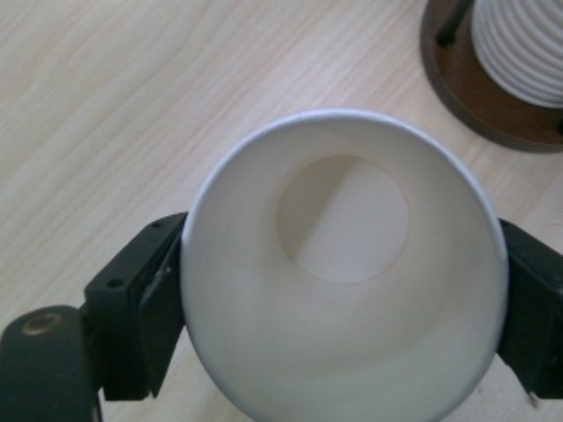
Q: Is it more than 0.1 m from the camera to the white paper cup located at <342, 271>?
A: yes
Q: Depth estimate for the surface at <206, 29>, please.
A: Estimated at 0.18 m.
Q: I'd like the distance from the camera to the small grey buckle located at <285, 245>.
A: This image doesn't seem to have a small grey buckle in it.
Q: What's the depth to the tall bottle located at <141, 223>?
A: I can't spot any tall bottle.
